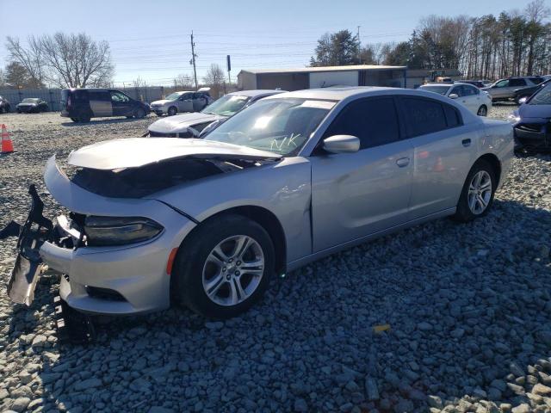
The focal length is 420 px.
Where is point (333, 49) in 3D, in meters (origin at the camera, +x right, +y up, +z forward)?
(10.96, 29.63, 79.62)

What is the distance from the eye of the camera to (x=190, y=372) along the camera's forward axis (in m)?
2.54

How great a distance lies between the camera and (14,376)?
8.42 feet

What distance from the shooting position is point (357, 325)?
117 inches

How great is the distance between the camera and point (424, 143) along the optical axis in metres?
4.12

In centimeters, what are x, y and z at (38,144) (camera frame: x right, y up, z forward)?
(-766, 199, 1364)

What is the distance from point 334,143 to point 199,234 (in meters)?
1.27

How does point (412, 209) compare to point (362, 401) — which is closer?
point (362, 401)

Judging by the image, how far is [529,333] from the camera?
281 centimetres

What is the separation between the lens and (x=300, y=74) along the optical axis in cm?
3781

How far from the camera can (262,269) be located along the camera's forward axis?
312 cm

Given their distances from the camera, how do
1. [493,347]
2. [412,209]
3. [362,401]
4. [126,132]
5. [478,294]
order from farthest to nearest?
[126,132] → [412,209] → [478,294] → [493,347] → [362,401]

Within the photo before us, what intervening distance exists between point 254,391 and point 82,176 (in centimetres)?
208

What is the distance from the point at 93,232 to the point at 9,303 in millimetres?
1347

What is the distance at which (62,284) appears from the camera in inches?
119

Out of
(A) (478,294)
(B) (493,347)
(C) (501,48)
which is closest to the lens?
(B) (493,347)

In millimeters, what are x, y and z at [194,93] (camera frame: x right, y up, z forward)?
(-5485, 7632, 28469)

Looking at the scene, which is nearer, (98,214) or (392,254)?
(98,214)

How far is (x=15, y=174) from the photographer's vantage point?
873 cm

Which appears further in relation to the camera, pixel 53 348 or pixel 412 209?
pixel 412 209

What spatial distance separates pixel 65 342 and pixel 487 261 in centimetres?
356

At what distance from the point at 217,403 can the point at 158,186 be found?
1537 millimetres

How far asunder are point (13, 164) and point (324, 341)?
9.86 meters
